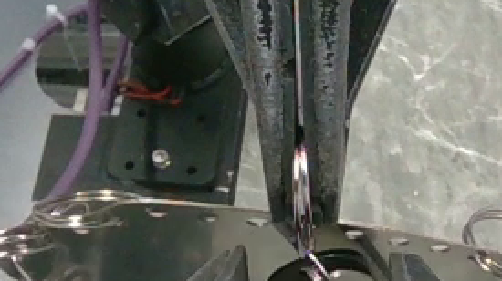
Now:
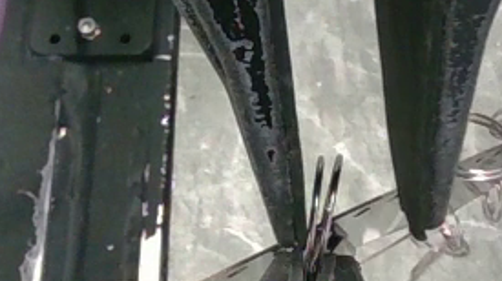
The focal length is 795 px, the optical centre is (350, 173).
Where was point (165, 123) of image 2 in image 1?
hidden
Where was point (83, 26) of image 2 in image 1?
[156, 156]
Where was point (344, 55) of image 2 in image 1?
[382, 201]
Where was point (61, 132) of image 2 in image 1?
hidden
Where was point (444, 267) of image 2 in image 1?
out of view
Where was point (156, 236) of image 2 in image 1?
out of view
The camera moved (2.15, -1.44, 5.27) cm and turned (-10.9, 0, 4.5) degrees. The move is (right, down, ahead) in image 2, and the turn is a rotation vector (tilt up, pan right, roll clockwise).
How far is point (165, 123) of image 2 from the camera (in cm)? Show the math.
Same point in image 1: hidden, so can't triangulate
Depth by eye: about 44.4 cm
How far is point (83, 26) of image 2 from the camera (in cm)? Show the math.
Same point in image 1: (156, 156)
Lens distortion: small
With the camera's turn undone = (156, 156) rotated by (10.9, 0, -4.5) degrees = (145, 18)
Parallax in x = 145 - 83 = 62 px
Pixels from centre = 145 - 350 = -205 px
Depth = (focal length * move right - pixels from centre * move ahead) / parallax = (795 * 2.15 - (-205) * 5.27) / 62 = (1709.25 - (-1080.35)) / 62 = 2789.6 / 62 = 45.0 cm
